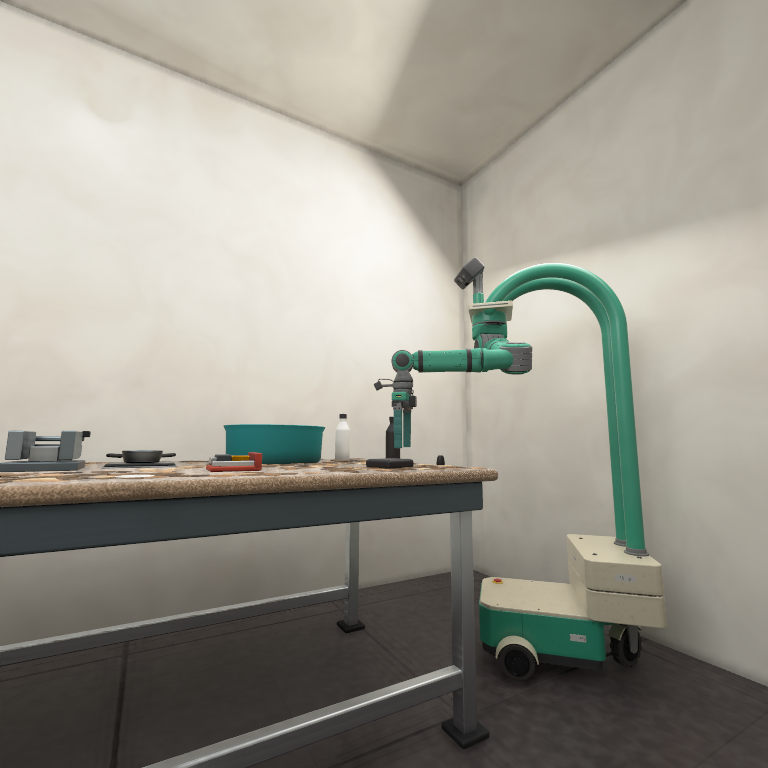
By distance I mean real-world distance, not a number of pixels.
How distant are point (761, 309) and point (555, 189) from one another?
4.110ft

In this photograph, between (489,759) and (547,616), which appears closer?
(489,759)

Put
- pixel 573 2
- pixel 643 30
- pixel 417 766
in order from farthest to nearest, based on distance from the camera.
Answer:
pixel 643 30 > pixel 573 2 > pixel 417 766

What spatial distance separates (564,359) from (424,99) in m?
1.664

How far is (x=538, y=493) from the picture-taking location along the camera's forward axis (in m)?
2.269

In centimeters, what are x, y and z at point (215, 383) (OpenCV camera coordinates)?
(-85.2, -0.3, 206.0)

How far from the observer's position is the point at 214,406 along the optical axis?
2045mm

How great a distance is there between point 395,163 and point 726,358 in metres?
2.256

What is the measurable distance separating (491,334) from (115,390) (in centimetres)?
171.2

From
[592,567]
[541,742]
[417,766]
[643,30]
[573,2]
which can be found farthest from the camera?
[643,30]

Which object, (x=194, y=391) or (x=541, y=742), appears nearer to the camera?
(x=541, y=742)

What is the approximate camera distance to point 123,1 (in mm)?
1810

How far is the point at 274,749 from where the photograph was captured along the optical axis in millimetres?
892

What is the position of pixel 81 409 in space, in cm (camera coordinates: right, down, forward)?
(-131.9, 11.1, 177.7)

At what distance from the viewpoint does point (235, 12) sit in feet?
6.081

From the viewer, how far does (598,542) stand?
5.483ft

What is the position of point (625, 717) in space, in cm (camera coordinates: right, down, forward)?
(73.0, 100.8, 123.1)

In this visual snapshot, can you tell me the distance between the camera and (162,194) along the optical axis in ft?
6.711

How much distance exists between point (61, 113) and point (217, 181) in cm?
68.6

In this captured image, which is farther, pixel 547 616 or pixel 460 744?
pixel 547 616

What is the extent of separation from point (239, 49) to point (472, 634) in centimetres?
271.7

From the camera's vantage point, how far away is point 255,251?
224.5 cm

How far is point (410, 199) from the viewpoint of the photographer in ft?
9.298
